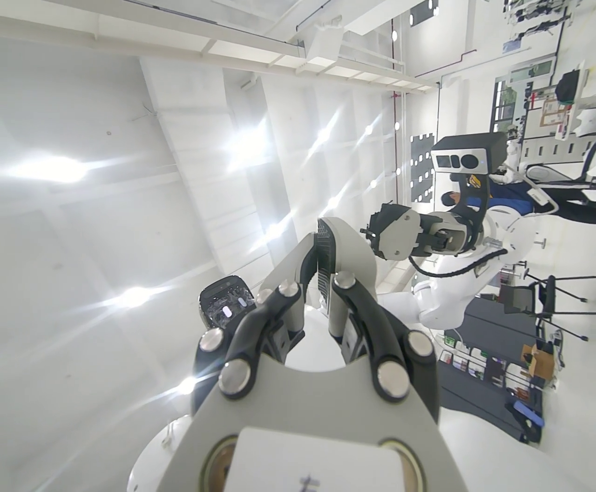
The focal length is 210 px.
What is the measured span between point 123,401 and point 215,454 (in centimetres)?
494.6

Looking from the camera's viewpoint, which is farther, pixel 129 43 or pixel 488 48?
pixel 488 48

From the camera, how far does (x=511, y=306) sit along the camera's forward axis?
9.851 feet

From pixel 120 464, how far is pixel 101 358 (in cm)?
181.0

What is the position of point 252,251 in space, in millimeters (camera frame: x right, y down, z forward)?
(-1308, 435, 4241)

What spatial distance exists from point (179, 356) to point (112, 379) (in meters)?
0.836

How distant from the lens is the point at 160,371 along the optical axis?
3.415 meters

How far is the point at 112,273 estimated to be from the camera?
302.6 centimetres

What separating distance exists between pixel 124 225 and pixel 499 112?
330.66 inches

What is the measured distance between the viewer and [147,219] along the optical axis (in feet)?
10.497

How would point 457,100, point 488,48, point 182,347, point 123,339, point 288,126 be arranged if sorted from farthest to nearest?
point 457,100 → point 488,48 → point 288,126 → point 182,347 → point 123,339

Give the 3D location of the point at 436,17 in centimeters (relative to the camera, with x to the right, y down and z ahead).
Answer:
(305.2, -540.9, 528.0)

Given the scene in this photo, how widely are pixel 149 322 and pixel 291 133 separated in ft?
14.150

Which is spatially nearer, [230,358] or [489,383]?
[230,358]

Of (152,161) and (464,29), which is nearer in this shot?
(152,161)

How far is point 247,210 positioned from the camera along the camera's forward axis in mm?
4039

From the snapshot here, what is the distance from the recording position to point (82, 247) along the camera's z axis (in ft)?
9.202

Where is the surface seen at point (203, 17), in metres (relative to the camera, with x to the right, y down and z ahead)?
(-1.708, -3.220, 3.137)

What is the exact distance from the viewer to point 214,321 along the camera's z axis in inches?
23.58

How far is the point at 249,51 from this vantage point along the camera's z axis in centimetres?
336.9

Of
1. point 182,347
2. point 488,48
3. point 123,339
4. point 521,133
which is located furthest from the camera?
point 488,48

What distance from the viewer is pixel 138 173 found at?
3.126 metres

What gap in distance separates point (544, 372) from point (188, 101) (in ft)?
22.958
